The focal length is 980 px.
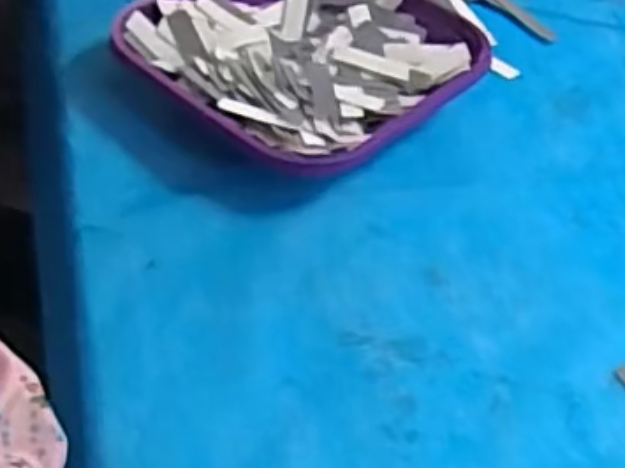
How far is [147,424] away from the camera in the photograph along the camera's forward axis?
0.443 metres

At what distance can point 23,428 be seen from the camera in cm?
29.6

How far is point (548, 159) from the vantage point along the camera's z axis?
1.928 ft

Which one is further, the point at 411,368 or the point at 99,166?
the point at 99,166

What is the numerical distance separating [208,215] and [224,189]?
0.020 m

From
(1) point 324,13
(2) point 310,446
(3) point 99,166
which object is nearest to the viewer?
(2) point 310,446

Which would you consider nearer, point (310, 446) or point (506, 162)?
point (310, 446)

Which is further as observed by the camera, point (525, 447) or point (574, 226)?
point (574, 226)

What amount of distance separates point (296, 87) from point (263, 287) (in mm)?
130

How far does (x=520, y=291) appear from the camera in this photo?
0.511m

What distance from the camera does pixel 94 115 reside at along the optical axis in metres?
0.572

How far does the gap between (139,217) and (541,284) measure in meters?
0.214

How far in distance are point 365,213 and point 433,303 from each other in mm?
68

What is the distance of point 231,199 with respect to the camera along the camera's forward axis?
1.759 feet

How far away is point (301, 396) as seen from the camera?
0.460 metres

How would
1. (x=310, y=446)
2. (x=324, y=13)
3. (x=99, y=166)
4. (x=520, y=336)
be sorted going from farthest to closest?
(x=324, y=13) → (x=99, y=166) → (x=520, y=336) → (x=310, y=446)

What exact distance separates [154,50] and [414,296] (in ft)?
0.705

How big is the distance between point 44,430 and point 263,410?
0.165m

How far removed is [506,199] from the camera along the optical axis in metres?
0.557

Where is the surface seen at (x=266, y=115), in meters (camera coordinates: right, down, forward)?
(-0.025, -0.066, 0.540)

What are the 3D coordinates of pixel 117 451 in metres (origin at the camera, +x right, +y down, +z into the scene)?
(-0.084, 0.093, 0.434)

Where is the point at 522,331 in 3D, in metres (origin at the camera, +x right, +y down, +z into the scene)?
(0.105, 0.049, 0.492)

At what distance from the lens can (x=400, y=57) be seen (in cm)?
59.4
